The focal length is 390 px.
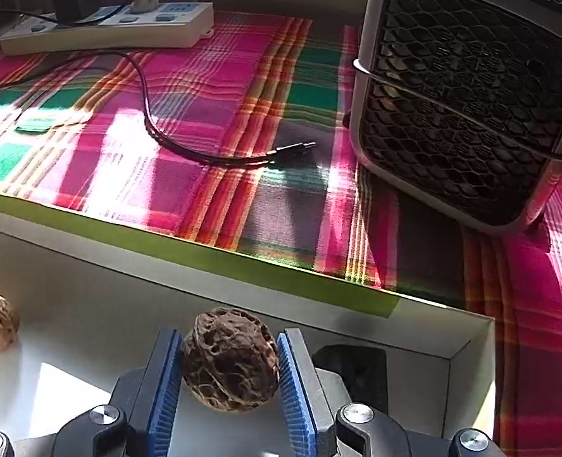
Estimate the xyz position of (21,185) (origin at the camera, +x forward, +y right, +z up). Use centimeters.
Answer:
(19.8, -15.6, 2.8)

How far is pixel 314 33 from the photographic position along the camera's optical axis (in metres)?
0.368

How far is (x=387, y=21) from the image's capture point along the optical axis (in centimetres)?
15.2

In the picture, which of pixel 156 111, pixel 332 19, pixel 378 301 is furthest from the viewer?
pixel 332 19

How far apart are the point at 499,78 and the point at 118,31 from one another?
1.086 ft

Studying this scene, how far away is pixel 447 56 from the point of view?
145mm

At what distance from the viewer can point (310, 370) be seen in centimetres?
9.6

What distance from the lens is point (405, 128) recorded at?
178 mm

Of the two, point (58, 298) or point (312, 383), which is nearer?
point (312, 383)

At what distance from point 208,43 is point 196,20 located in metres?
0.026

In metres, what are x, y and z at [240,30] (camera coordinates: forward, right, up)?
(0.363, -0.035, 0.204)

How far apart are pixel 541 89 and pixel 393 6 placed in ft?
0.236

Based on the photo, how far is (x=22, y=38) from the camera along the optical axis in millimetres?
329

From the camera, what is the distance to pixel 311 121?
252 millimetres

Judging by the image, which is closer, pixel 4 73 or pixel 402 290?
pixel 402 290

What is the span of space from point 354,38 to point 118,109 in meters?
0.251

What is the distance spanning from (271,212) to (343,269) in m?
0.046

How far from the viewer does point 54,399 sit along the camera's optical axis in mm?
122

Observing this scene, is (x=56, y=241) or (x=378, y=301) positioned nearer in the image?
(x=378, y=301)

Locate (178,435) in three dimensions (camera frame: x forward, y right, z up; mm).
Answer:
(121, -35, -73)

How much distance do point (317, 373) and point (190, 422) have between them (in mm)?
59

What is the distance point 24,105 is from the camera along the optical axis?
0.263m

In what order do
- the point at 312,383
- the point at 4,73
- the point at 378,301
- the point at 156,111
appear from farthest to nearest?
1. the point at 4,73
2. the point at 156,111
3. the point at 378,301
4. the point at 312,383
